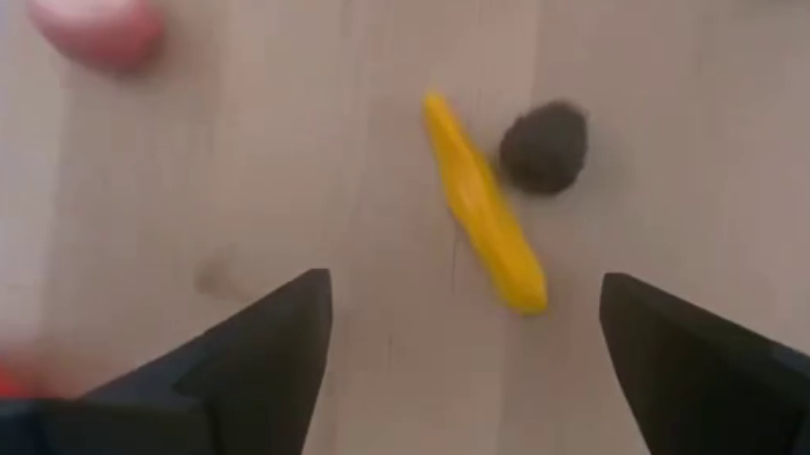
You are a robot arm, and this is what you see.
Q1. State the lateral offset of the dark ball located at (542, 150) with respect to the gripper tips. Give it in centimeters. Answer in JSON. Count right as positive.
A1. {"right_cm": 2.2}

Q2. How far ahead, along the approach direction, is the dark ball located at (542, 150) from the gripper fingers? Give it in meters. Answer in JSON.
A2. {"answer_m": 0.038}

